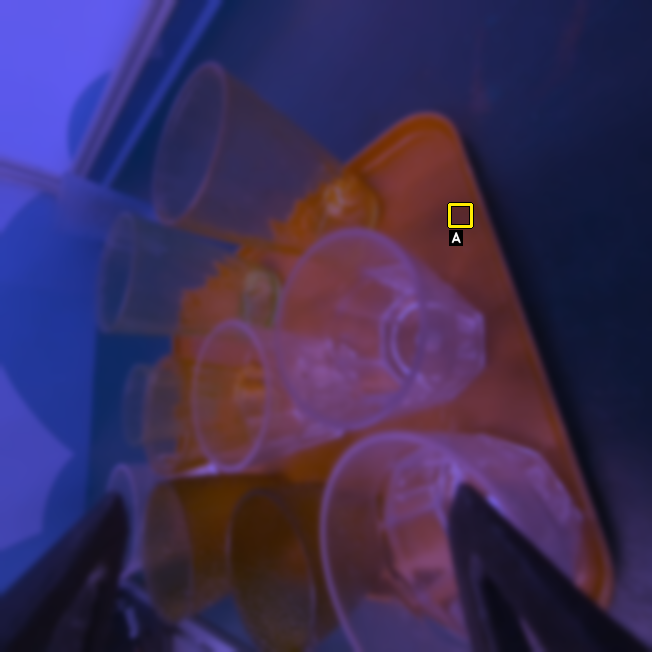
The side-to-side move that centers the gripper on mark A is 113 mm right.
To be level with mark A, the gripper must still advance 159 mm.
